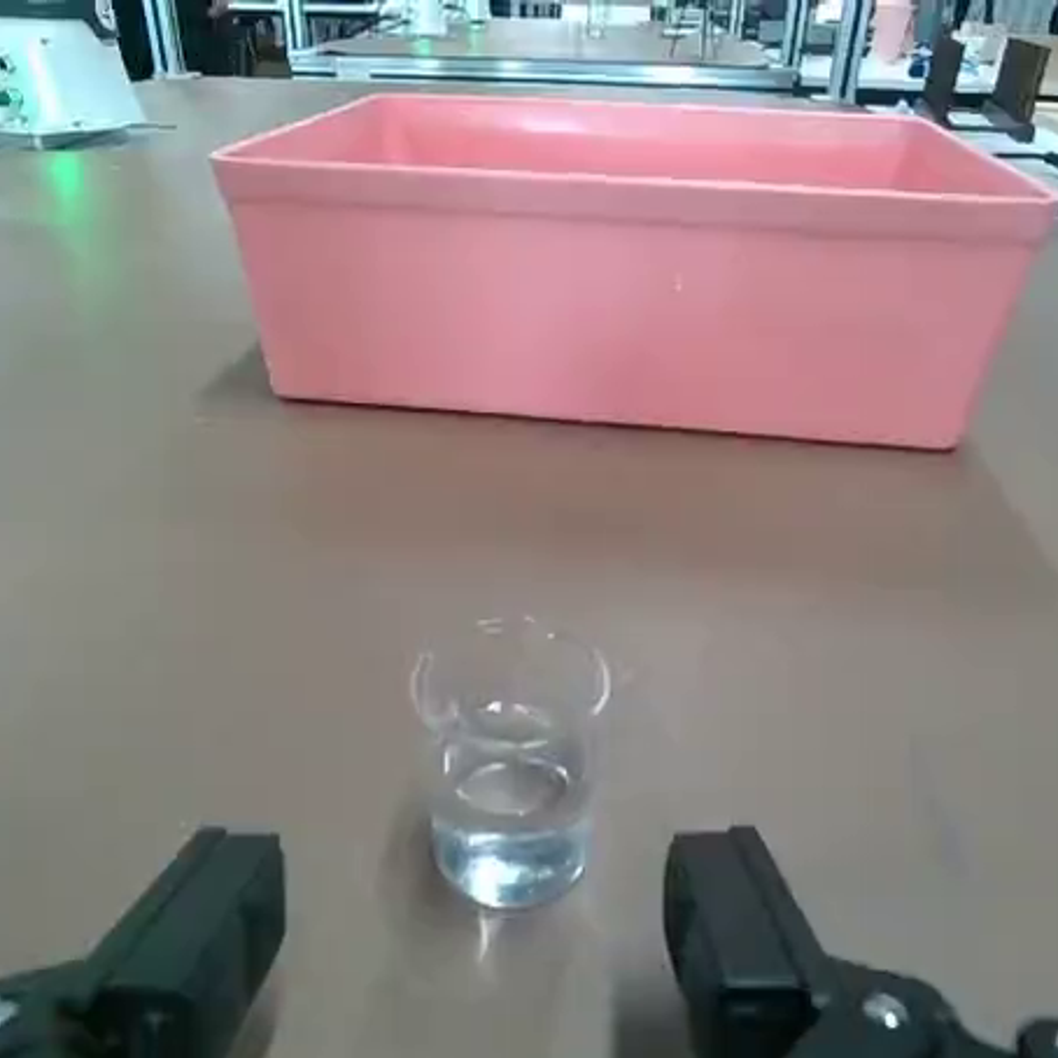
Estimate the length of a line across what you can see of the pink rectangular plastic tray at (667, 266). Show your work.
Real span ~ 29.9 cm
Edge pixels: (238, 233), (1019, 289)
Span in the image = sqrt((1019 - 238)**2 + (289 - 233)**2) = 783 px
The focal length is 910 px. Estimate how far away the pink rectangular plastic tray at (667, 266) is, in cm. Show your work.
Distance from the camera = focal length * real span / span in the image = 910 * 29.9 / 783 = 34.7 cm
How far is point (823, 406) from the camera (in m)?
0.368
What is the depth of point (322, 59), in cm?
209.6
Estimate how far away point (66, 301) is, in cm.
51.6
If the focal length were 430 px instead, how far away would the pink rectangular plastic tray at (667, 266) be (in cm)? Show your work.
Distance from the camera = focal length * real span / span in the image = 430 * 29.9 / 783 = 16.4 cm
